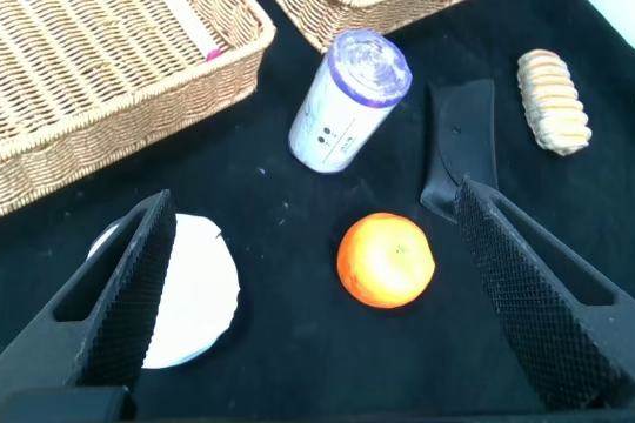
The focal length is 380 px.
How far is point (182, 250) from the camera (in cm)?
26.1
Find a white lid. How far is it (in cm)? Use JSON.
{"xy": [192, 307], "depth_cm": 25.0}
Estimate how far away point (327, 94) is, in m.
0.274
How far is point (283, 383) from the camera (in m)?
0.272
